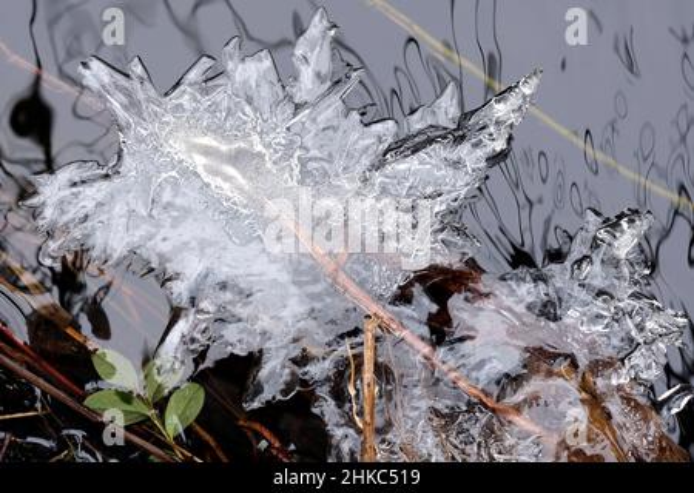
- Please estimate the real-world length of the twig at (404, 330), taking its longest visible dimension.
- Approx. 133 mm.
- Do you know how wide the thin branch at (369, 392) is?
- Approx. 4 mm.
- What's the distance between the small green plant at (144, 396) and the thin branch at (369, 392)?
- Approx. 86 mm.
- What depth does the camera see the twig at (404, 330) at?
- Approx. 402 mm.
